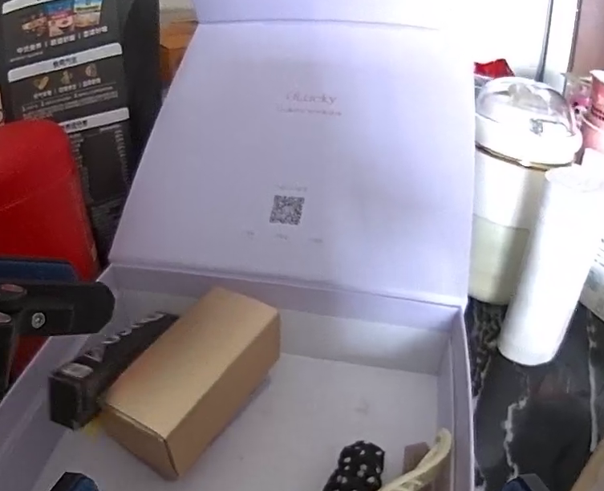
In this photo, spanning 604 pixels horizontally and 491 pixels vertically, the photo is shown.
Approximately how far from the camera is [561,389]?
288mm

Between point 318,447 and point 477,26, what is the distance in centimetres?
82.8

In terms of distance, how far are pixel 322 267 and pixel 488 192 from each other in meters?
0.13

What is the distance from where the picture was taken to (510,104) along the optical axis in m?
0.30

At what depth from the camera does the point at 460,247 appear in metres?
0.28

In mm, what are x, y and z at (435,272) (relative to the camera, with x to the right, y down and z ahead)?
(76, 14, 274)

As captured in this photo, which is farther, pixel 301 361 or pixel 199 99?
pixel 199 99

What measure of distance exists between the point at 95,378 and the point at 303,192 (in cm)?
16.2

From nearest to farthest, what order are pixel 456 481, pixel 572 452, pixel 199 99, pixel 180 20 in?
1. pixel 456 481
2. pixel 572 452
3. pixel 199 99
4. pixel 180 20

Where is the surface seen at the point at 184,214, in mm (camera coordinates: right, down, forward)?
(-74, -21, 308)

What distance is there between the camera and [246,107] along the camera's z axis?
33.8 cm

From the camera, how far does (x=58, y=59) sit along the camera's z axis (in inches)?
12.16

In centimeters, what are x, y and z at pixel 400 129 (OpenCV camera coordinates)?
(6.4, -7.7, 31.4)

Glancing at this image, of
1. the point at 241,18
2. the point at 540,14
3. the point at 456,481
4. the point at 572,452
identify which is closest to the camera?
the point at 456,481

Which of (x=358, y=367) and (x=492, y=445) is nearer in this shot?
(x=492, y=445)

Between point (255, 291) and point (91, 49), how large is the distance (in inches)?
8.27

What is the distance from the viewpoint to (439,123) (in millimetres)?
313

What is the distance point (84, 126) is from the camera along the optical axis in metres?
0.33

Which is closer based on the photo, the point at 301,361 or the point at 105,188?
the point at 301,361

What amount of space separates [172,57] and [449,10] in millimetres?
290

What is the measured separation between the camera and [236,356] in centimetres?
23.6

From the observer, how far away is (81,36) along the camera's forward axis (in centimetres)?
30.8

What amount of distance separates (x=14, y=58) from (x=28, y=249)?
0.511 feet
